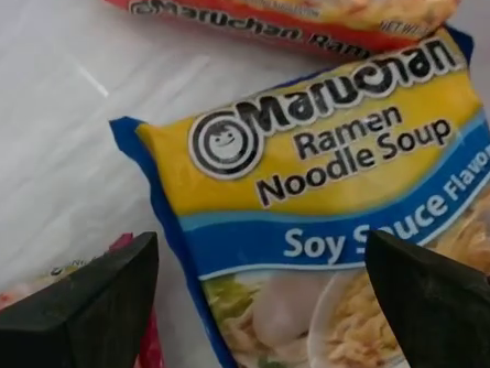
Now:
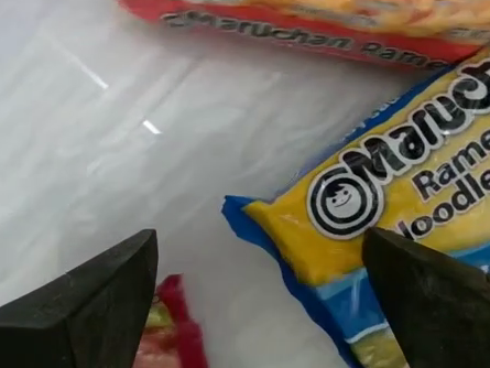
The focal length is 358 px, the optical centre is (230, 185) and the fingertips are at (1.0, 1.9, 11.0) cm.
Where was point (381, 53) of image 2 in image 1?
[329, 45]
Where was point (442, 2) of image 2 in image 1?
out of view
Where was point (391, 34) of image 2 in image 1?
[333, 26]
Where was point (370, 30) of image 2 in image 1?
[314, 21]
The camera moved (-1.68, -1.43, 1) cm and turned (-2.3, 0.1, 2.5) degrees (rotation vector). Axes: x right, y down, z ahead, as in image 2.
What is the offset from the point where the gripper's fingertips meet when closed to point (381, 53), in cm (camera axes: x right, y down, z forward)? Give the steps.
Match in image 1: (329, 45)
Lens distortion: small
Corrected for the turn = (329, 45) rotated by (2.3, -0.1, -2.5) degrees = (323, 24)
Shift in x = 323 - 381 = -58 px
Pixels from centre = 323 - 230 = 93 px
Depth = (focal length · move right - pixels from centre · move ahead) / shift = (358 · (-1.68) - 93 · 1) / (-58) = (-601.44 - 93) / (-58) = -694.44 / (-58) = 12.0 cm
Right of the camera = (x - centre x) · depth / focal length = (381 - 230) · 12.0 / 358 = 5.1 cm
Down from the camera = (y - centre y) · depth / focal length = (53 - 185) · 12.0 / 358 = -4.4 cm
From the fingertips = (right, down, depth) - fingertips = (5.1, -4.4, 12.0) - (1.0, 1.9, 11.0) = (4.1, -6.3, 1.0) cm
Is that point where the fingertips would close? no
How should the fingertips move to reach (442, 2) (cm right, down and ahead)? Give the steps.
Match in image 1: out of view, so can't triangulate
Estimated depth ≈ 10.1 cm
Right of the camera = (x - centre x) · depth / focal length = (442 - 230) · 10.1 / 358 = 6.0 cm
Down from the camera = (y - centre y) · depth / focal length = (2 - 185) · 10.1 / 358 = -5.2 cm
From the fingertips = (right, down, depth) - fingertips = (6.0, -5.2, 10.1) - (1.0, 1.9, 11.0) = (5.0, -7.1, -0.9) cm
Is that point where the fingertips would close? no
